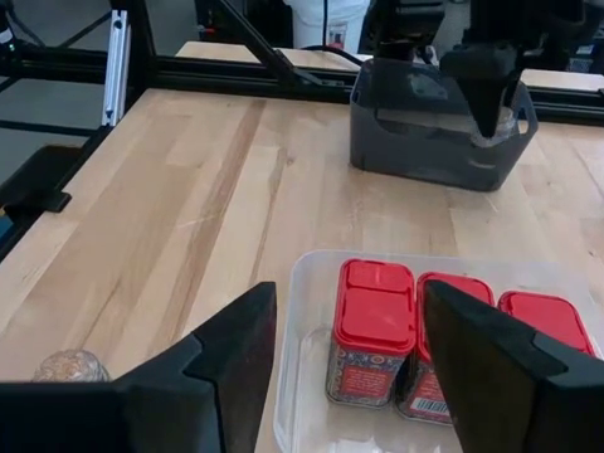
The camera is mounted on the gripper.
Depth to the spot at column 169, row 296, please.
34.9 cm
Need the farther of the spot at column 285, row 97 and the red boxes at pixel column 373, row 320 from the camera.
The spot at column 285, row 97
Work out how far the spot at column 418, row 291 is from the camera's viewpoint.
25.7 cm
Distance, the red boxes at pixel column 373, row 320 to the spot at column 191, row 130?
39.7 cm
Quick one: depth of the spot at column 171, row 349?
6.8 cm
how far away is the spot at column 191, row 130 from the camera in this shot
53.6 cm
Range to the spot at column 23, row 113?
216.7 cm
